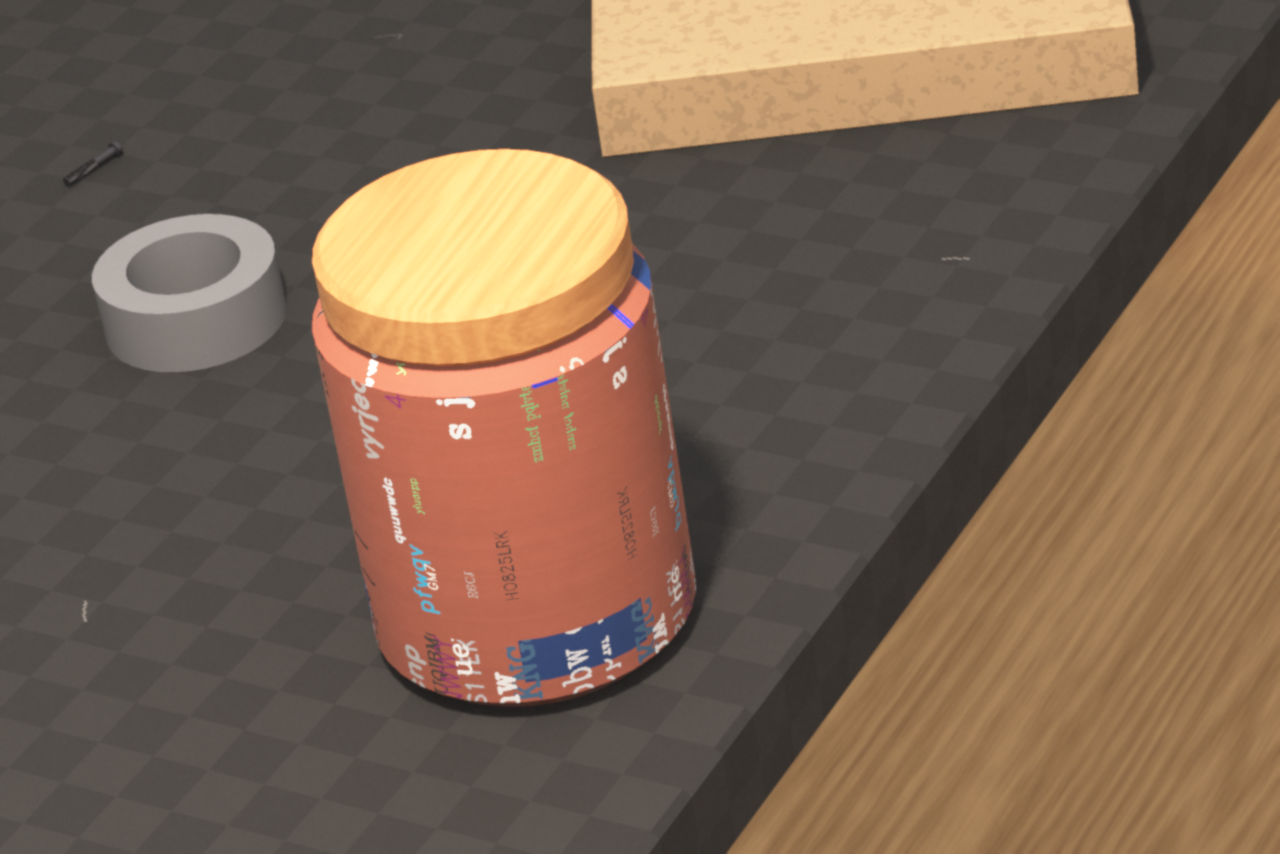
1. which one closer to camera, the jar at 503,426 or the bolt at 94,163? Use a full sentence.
Measured from the camera, the closer of the jar at 503,426 and the bolt at 94,163 is the jar.
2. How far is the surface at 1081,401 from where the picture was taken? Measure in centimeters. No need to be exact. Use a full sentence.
The surface at 1081,401 lies at roughly 271 cm from the camera.
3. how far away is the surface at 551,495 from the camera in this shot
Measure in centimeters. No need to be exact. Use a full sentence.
The surface at 551,495 has a depth from the camera of 93 cm.
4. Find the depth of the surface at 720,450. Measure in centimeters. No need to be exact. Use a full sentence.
Looking through the camera, the surface at 720,450 is about 104 cm away.
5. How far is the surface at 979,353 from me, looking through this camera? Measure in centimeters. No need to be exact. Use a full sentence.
The distance from the camera to the surface at 979,353 comes out to 107 cm.
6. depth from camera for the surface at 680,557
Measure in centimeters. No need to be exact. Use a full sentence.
Looking through the camera, the surface at 680,557 is about 97 cm away.
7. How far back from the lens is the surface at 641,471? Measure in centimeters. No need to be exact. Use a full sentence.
The surface at 641,471 lies at roughly 94 cm from the camera.
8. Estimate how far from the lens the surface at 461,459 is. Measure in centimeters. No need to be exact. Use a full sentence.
The depth of the surface at 461,459 is 92 cm.
